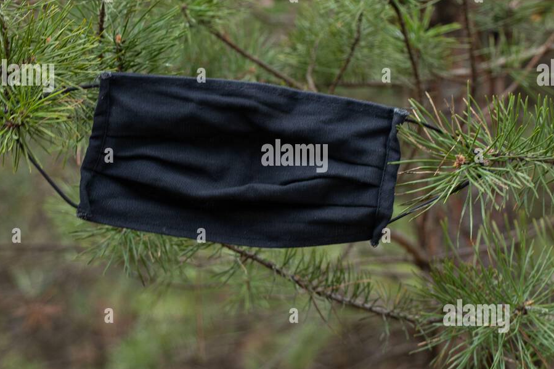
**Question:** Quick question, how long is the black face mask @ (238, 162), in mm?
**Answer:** ~235 millimeters

